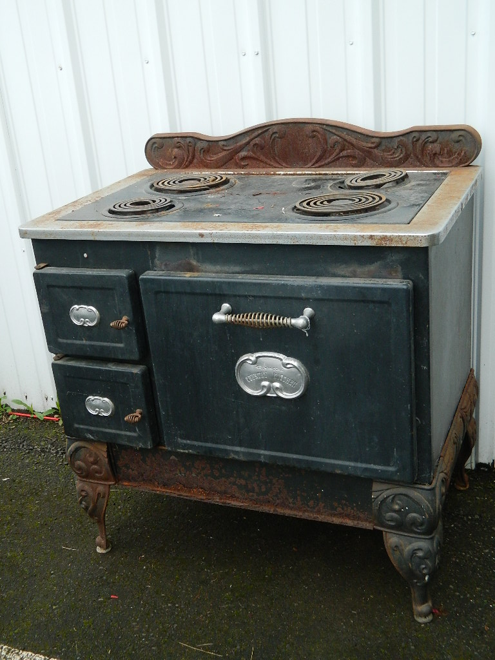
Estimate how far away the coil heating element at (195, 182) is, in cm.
199.1
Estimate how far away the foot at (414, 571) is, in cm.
176.9
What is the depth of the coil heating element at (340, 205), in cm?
164.2
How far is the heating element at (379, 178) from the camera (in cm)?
182.0
